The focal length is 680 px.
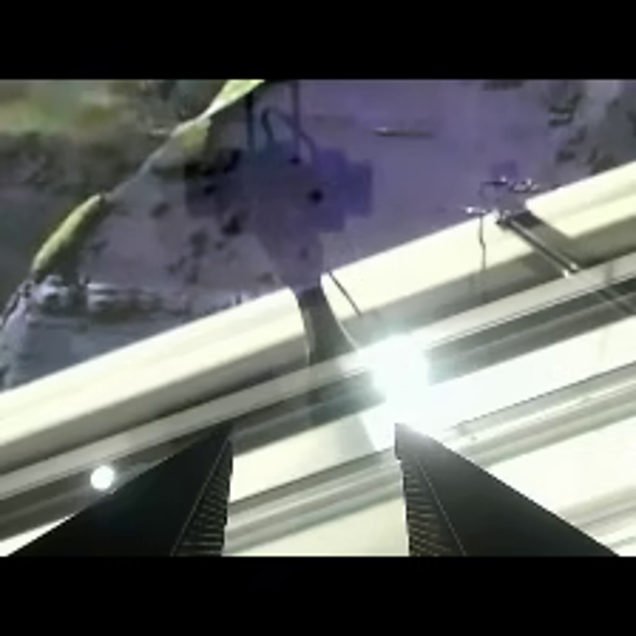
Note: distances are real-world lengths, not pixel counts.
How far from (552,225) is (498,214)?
0.088ft

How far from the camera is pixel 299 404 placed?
346 mm

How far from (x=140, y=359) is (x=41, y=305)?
0.05 m

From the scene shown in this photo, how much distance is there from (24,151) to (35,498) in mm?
181

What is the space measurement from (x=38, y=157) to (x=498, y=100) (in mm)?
199

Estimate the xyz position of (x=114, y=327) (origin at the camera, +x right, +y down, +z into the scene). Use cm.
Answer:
(-8.8, -0.1, 32.9)

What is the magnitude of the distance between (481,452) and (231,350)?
5.58 inches

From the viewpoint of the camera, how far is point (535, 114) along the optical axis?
295 millimetres

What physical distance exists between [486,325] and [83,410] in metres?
0.20

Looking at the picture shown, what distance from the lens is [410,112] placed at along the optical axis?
0.29 meters

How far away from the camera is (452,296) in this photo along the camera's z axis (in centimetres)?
32.8

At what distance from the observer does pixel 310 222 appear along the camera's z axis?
1.022 ft

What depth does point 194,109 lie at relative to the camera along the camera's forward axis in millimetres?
289

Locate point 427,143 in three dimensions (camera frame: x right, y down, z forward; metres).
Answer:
(0.057, -0.081, 0.298)

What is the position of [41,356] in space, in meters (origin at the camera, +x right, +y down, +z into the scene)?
(-0.125, 0.013, 0.333)

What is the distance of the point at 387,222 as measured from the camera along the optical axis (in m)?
0.31

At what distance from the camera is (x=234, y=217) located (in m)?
0.31

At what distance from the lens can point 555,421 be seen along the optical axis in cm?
35.1
